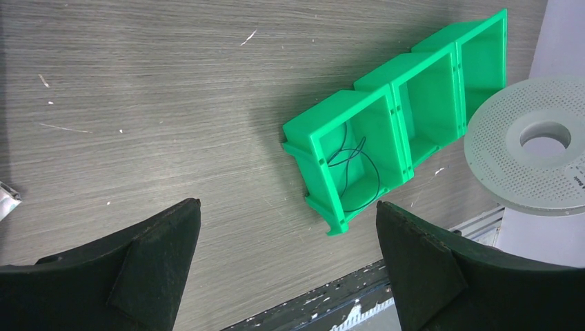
Query: What is the remaining forward travel for the fingers to reach the green plastic bin at (352, 185)?
(1) 287 mm (2) 78 mm (3) 186 mm (4) 120 mm
Result: 3
Query: how far the pale perforated plastic spool from gripper fingers
(1) 273 mm (2) 410 mm
Result: 2
Query: How should I move, left or right, to get my gripper in line with the green plastic bin at (352, 185)?
(1) right (2) left
Result: 1
